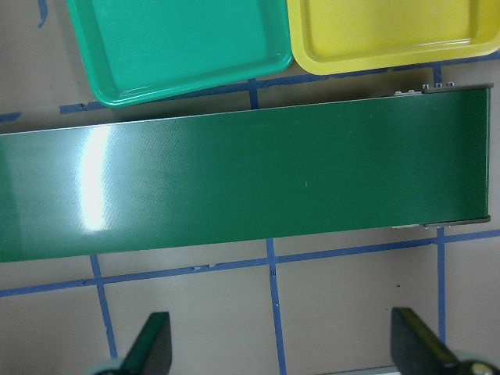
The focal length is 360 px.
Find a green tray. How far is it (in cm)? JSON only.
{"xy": [148, 51], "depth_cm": 45.2}
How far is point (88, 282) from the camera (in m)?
0.512
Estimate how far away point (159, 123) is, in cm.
40.3
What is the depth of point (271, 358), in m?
0.538
